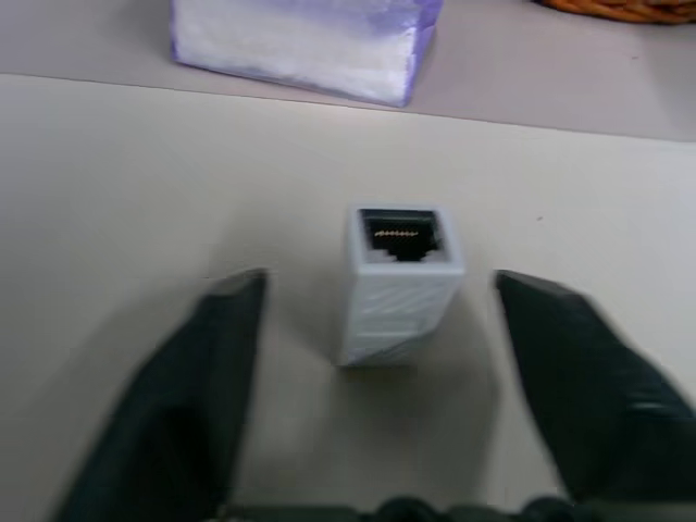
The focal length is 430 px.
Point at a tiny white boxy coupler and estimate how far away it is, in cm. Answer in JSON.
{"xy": [399, 284], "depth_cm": 8.4}
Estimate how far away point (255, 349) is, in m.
0.096
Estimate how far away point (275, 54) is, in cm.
17.6
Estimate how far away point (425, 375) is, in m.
0.100
